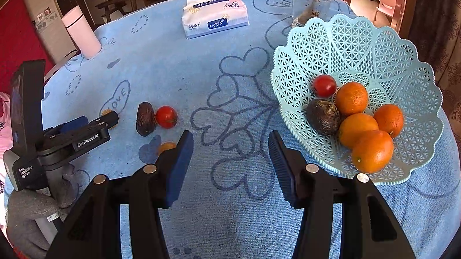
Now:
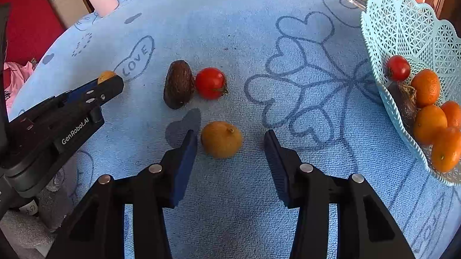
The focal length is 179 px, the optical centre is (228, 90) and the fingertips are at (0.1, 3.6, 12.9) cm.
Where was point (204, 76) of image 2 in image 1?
[160, 112]
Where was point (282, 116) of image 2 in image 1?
[215, 137]
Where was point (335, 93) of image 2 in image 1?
[259, 116]
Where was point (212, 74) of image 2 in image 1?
[166, 110]
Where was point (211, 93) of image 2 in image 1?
[166, 124]
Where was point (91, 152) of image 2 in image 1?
[88, 170]
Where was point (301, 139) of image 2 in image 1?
[228, 152]
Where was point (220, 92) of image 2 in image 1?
[172, 123]
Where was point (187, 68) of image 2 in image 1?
[150, 107]
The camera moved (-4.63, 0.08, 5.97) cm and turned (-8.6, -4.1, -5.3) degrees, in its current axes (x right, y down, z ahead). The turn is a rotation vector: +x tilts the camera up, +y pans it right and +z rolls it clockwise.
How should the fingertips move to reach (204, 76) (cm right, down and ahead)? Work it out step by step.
In image 1: (160, 112)
Lens distortion: too large to triangulate
Depth by eye ≈ 14.1 cm
Right of the camera = (x − centre x) × depth ÷ focal length = (204 − 228) × 14.1 ÷ 179 = -1.9 cm
Down from the camera = (y − centre y) × depth ÷ focal length = (76 − 90) × 14.1 ÷ 179 = -1.1 cm
From the fingertips = (right, down, depth) − fingertips = (-1.9, -1.1, 14.1) − (0.1, 3.6, 12.9) = (-2.0, -4.7, 1.2) cm
Would the fingertips close on that exact spot? no
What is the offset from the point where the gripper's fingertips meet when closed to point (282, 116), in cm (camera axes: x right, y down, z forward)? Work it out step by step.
In image 1: (215, 137)
Lens distortion: small
With the camera's turn undone = (215, 137) rotated by (8.6, 4.1, 5.3) degrees = (225, 108)
Disparity in x = 225 − 282 = -57 px
Pixels from centre = 225 − 228 = -3 px
Depth = (focal length × move right − pixels from centre × move ahead) ÷ disparity = (179 × (-4.63) − (-3) × 5.97) ÷ (-57) = (-828.77 − (-17.91)) ÷ (-57) = -810.86 ÷ (-57) = 14.2 cm
Right of the camera ≈ 4.4 cm
Down from the camera ≈ 2.2 cm
From the fingertips = (right, down, depth) − fingertips = (4.4, 2.2, 14.2) − (0.1, 3.6, 12.9) = (4.3, -1.4, 1.3) cm
Would the fingertips close on that exact spot? no
